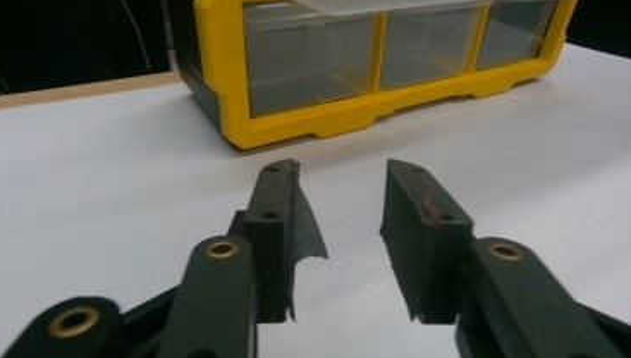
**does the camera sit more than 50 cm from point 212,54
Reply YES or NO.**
NO.

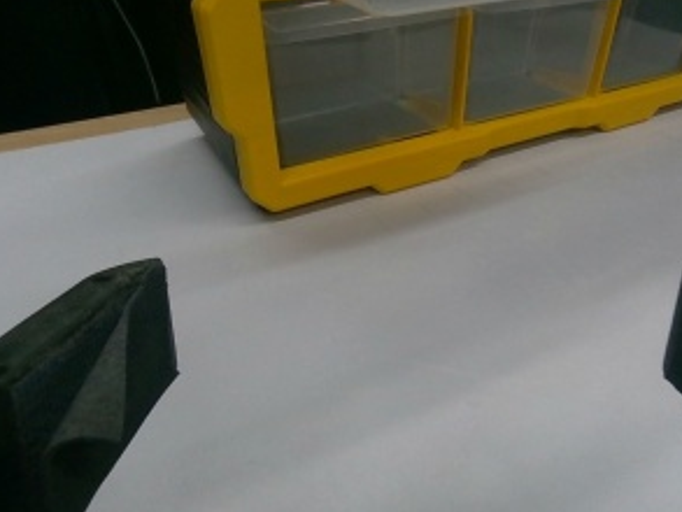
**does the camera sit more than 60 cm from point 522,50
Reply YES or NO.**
NO.

